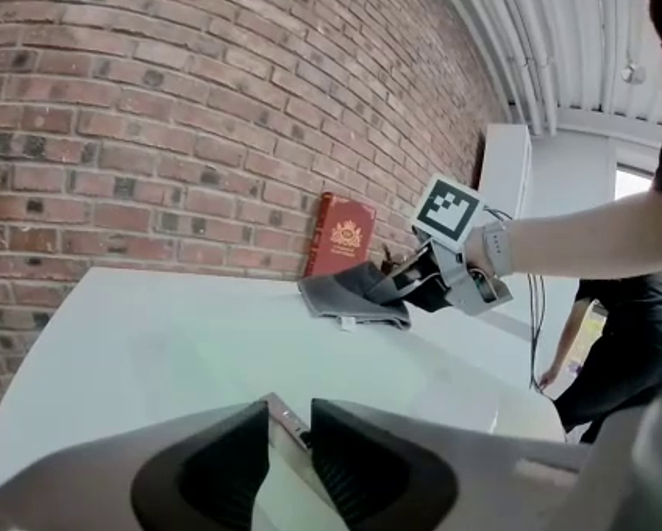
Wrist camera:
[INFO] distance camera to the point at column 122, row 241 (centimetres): 37.0
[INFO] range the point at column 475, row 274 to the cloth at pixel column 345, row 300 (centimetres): 17.6
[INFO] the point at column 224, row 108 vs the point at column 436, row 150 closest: point at column 224, row 108
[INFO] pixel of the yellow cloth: Not in this picture
